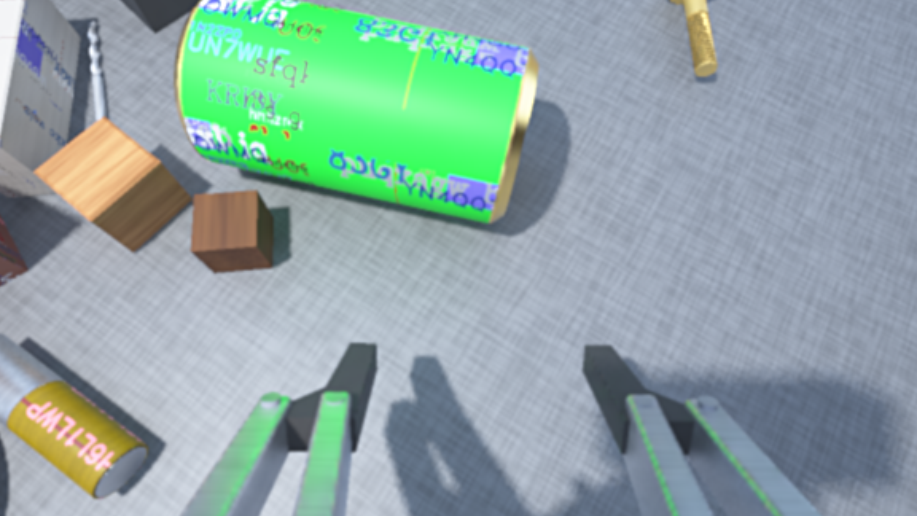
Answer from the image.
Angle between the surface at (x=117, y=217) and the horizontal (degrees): 90°
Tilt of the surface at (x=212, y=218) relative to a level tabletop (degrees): 0°
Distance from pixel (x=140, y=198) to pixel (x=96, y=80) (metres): 0.08 m
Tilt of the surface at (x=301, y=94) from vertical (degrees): 55°
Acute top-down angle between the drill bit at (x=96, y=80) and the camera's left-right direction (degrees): 73°
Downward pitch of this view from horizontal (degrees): 68°
